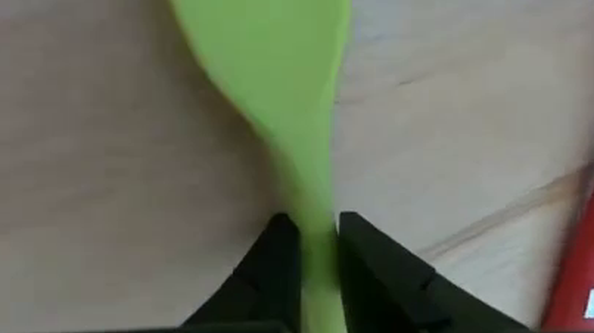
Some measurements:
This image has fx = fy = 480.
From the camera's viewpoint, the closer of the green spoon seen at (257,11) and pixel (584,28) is the green spoon seen at (257,11).
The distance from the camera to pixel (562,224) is 15 cm.
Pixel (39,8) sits 8 cm from the camera.
